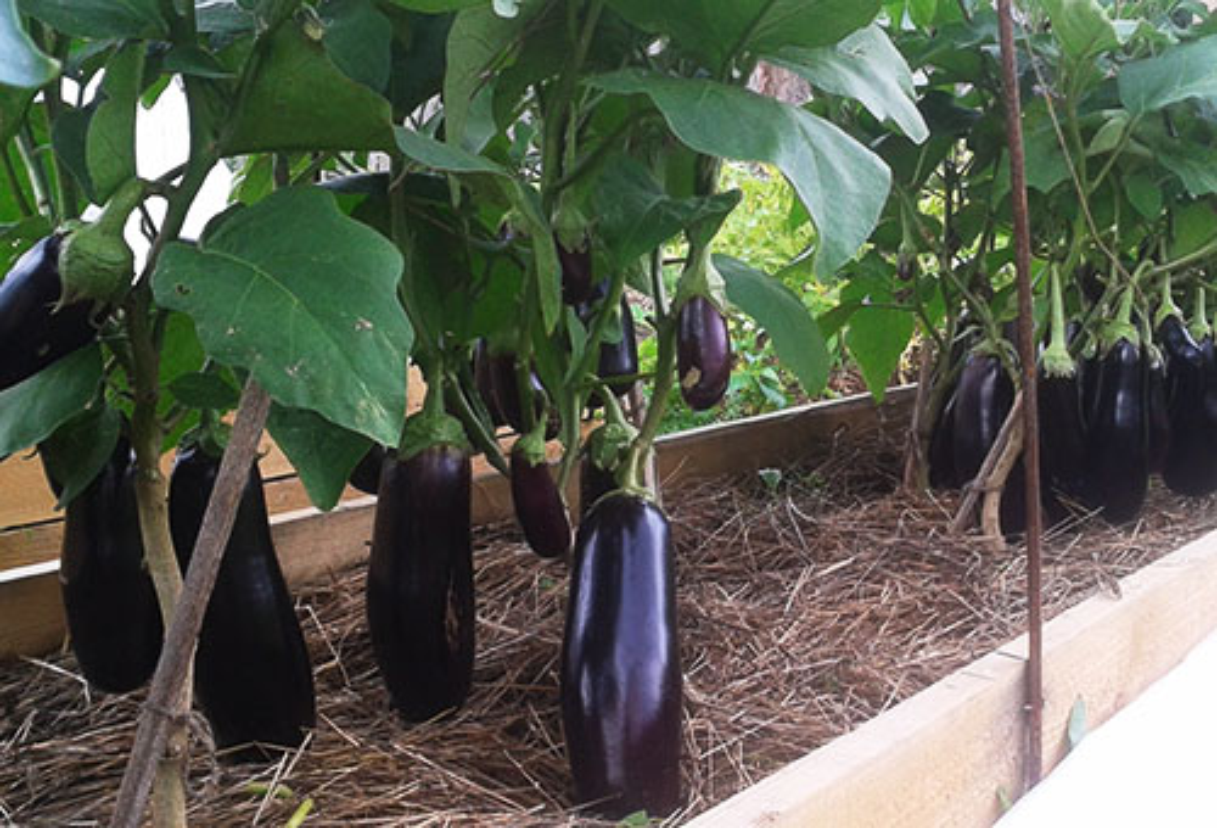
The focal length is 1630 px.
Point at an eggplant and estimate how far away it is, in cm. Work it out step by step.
Location: (624, 663)
Edges: (621, 493), (624, 814)
Apparent size = √((624 - 621)² + (814 - 493)²) = 321 px
Physical size ≈ 21.4 cm
Depth = focal length × physical size / apparent size = 1630 × 21.4 / 321 = 108.7 cm
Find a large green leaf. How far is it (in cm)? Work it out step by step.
Location: (780, 144)
Edges: (599, 76), (879, 213)
Apparent size = √((879 - 599)² + (213 - 76)²) = 312 px
Physical size ≈ 18.4 cm
Depth = focal length × physical size / apparent size = 1630 × 18.4 / 312 = 96.1 cm
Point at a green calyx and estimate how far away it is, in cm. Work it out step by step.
Location: (101, 252)
Edges: (79, 300), (132, 178)
Apparent size = √((132 - 79)² + (300 - 178)²) = 133 px
Physical size ≈ 6.9 cm
Depth = focal length × physical size / apparent size = 1630 × 6.9 / 133 = 84.6 cm
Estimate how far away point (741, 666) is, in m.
1.366
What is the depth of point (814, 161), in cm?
96.7
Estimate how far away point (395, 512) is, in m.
1.164
